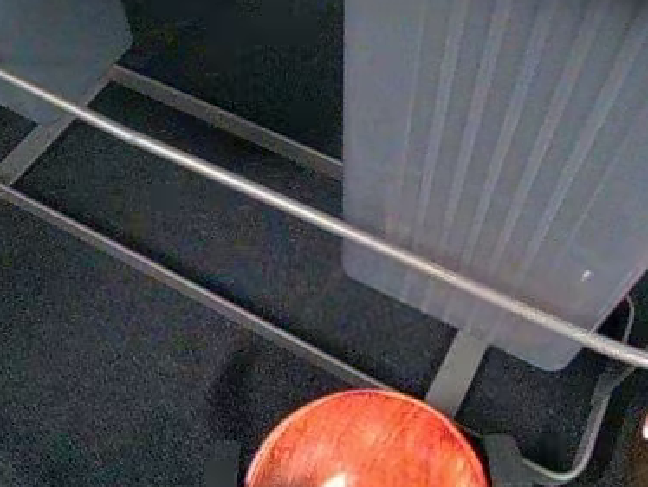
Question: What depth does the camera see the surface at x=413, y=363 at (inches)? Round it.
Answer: About 8 in from the camera.

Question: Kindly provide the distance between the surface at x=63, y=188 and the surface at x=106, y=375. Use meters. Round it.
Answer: Somewhere around 0.07 m.

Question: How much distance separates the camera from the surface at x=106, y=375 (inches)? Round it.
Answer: It's about 8 in away.

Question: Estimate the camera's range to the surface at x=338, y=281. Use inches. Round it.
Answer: 9 in.

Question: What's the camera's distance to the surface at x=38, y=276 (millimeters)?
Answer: Roughly 220 mm.

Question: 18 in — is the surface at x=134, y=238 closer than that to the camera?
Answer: Yes.

